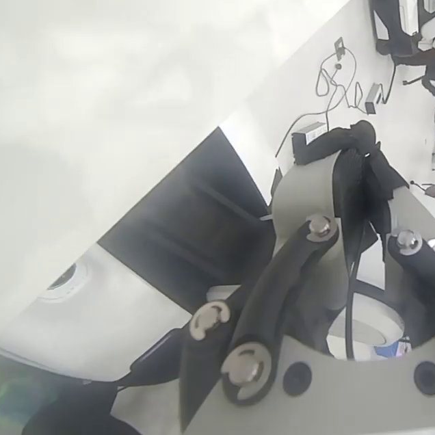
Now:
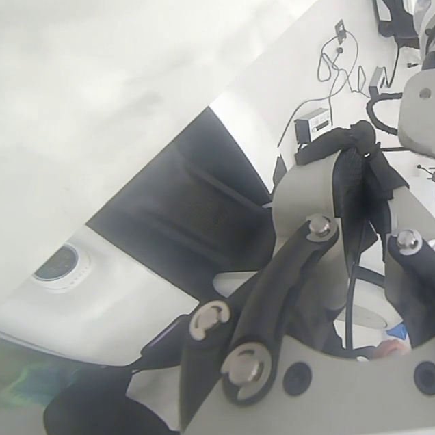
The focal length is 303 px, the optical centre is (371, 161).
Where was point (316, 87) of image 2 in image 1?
[314, 101]
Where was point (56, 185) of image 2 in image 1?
[85, 193]
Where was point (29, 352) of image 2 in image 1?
[12, 366]
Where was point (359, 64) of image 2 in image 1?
[356, 80]
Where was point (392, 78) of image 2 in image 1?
[388, 95]
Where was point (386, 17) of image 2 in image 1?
[384, 36]
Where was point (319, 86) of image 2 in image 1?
[317, 100]
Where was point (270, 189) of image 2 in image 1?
[268, 202]
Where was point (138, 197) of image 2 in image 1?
[138, 206]
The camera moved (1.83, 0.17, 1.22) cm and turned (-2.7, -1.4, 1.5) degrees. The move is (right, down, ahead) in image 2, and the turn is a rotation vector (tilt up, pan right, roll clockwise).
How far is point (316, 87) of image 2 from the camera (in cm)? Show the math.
Same point in image 1: (314, 101)
Lens distortion: small
Without the rotation = (314, 101) rotated by (2.7, 1.4, -1.5) degrees = (319, 88)
Parallax in x = 319 − 316 = 3 px, too small to triangulate
Depth ≈ 166.0 cm
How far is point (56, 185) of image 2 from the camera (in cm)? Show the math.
Same point in image 1: (85, 193)
Lens distortion: small
Without the rotation = (85, 193) rotated by (2.7, 1.4, -1.5) degrees = (101, 185)
Parallax in x = 101 − 56 = 45 px
Pixels from centre = 101 − 371 = -270 px
Depth = (focal length × move right − pixels from centre × move ahead) ÷ parallax = (303 × 1.83 − (-270) × 1.22) ÷ 45 = (554.49 − (-329.4)) ÷ 45 = 883.89 ÷ 45 = 19.6 cm
